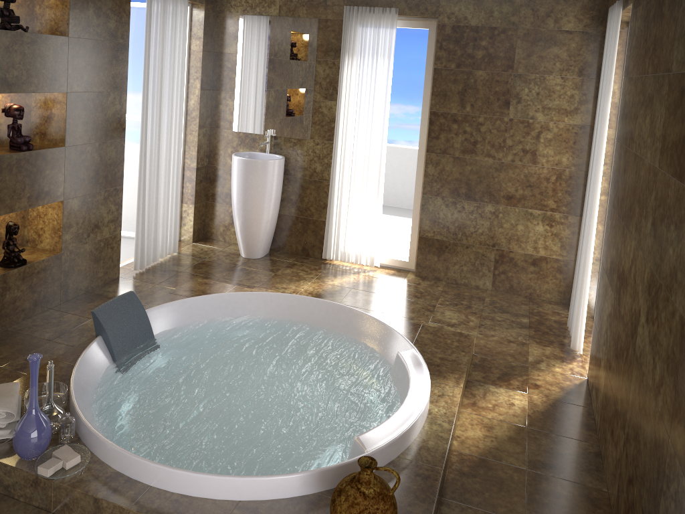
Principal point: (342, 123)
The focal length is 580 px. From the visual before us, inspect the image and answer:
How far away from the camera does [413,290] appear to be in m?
4.63

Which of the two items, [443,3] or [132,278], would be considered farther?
[443,3]

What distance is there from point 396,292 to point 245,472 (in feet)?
7.83

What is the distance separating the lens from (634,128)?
2756 mm

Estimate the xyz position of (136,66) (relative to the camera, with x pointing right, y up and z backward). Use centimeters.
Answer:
(-190, 53, -533)

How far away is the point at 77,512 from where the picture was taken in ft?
6.87

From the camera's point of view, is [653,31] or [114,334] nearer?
[653,31]

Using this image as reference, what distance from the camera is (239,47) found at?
5.32 meters

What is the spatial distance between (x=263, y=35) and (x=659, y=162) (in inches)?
147

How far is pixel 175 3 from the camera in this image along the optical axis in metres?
4.71

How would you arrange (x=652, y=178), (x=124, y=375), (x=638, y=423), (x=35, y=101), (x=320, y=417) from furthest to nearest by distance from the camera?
(x=35, y=101)
(x=124, y=375)
(x=320, y=417)
(x=652, y=178)
(x=638, y=423)

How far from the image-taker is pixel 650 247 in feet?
7.12

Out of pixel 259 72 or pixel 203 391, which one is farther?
pixel 259 72

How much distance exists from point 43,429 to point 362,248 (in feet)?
10.2

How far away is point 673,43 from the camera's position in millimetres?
2152

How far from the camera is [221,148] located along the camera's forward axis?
5455mm

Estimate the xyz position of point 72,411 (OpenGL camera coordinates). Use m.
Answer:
(-1.15, -1.23, -2.47)

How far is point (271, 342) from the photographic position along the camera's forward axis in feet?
11.1

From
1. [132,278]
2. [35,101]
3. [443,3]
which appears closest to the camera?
[35,101]

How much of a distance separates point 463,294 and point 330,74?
7.02 feet

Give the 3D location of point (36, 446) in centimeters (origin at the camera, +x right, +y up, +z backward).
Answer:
(-116, -123, -220)

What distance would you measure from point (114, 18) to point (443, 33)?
2.53 m

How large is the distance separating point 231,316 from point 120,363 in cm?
80
